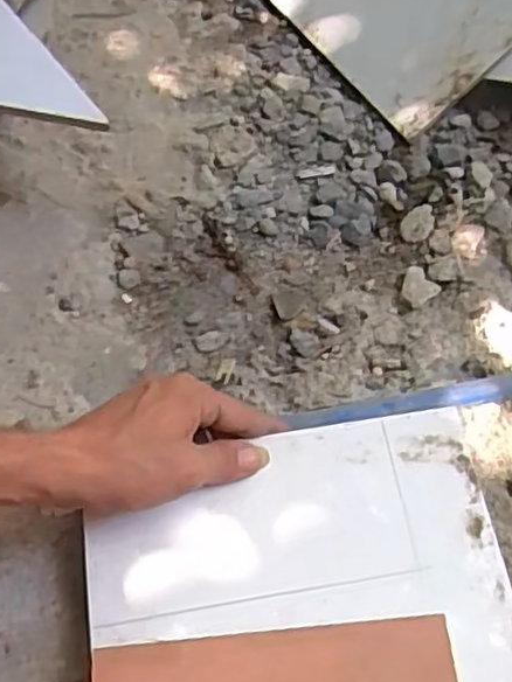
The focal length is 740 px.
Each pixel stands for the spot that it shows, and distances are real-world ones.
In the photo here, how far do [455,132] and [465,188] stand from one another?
0.065m

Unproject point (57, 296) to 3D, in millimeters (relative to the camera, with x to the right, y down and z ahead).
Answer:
(-159, -37, 598)

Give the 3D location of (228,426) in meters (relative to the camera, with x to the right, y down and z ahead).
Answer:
(-0.017, 0.054, 0.471)

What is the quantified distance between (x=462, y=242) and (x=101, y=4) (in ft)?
1.437

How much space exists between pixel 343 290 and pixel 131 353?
0.183 meters

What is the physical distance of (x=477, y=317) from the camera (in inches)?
23.77

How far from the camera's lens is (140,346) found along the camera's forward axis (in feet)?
1.952

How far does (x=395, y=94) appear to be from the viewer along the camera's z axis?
689 millimetres

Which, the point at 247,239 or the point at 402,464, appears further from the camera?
the point at 247,239

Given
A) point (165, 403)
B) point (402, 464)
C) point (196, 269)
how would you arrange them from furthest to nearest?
1. point (196, 269)
2. point (402, 464)
3. point (165, 403)

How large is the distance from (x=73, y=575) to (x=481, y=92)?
0.547 meters

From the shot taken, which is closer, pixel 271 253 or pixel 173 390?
pixel 173 390

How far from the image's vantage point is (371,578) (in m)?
0.455

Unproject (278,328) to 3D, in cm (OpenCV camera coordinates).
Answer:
(1.9, -1.0, 60.5)

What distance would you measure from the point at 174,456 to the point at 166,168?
327 millimetres

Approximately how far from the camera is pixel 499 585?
1.482ft

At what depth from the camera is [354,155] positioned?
68.1cm

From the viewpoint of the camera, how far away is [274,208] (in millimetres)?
654

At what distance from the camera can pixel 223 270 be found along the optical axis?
63.2 centimetres

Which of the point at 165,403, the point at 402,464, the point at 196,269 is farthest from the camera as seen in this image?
the point at 196,269

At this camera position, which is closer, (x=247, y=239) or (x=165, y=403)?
(x=165, y=403)

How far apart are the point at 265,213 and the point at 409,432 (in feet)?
0.830

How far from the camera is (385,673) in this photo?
414 millimetres
